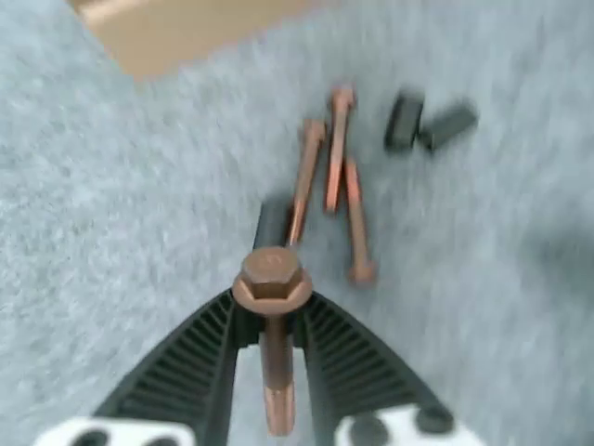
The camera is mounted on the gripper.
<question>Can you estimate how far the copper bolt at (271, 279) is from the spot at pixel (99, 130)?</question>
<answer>21.8 centimetres</answer>
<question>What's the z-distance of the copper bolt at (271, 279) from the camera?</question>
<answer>10.5 centimetres</answer>
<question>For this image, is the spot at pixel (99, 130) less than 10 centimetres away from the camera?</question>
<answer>no</answer>
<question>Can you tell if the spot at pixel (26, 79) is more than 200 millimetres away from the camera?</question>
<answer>yes</answer>
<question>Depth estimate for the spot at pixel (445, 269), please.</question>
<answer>25.6 centimetres</answer>
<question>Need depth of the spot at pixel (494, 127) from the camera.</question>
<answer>26.9 centimetres</answer>
